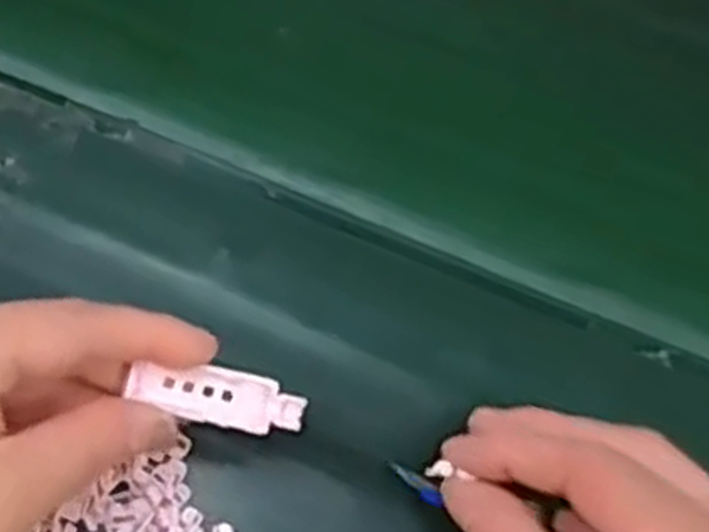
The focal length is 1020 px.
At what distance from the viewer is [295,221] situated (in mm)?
381

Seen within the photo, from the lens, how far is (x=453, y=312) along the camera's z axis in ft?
1.257

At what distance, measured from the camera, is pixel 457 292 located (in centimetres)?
38.3

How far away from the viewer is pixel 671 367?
0.391 meters

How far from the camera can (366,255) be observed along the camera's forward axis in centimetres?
38.2

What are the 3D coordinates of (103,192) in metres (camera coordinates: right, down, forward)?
(-0.094, -0.027, 0.373)

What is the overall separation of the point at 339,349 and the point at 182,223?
73 millimetres

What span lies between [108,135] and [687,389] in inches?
8.67

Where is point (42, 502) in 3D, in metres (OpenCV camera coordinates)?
(-0.080, 0.062, 0.256)

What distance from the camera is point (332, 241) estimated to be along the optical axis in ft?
1.248

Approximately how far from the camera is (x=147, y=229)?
0.373m

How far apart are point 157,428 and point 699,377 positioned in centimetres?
19.8

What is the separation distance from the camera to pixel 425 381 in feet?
1.259

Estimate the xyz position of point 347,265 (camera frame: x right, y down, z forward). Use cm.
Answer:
(-0.5, 0.0, 38.1)

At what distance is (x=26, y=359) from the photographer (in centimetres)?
25.2
